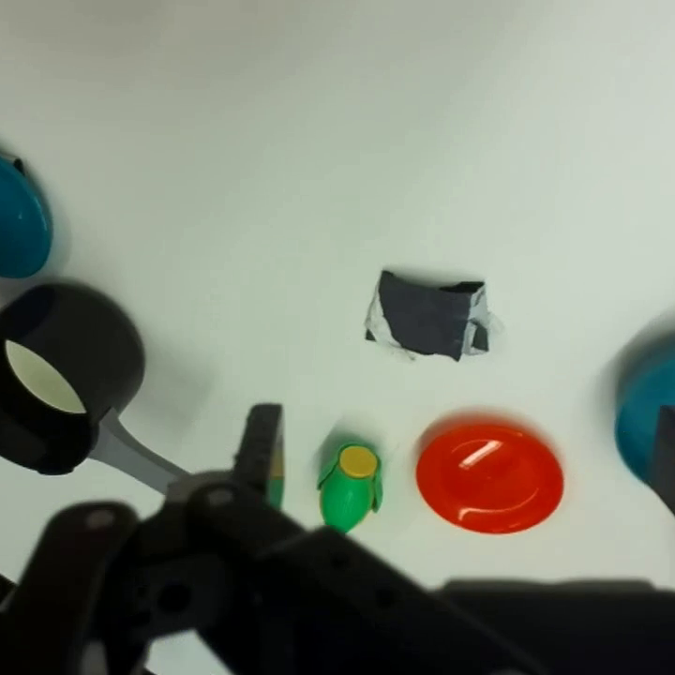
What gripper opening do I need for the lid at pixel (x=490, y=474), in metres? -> 0.095m
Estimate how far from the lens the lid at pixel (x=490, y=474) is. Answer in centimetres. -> 46.1cm
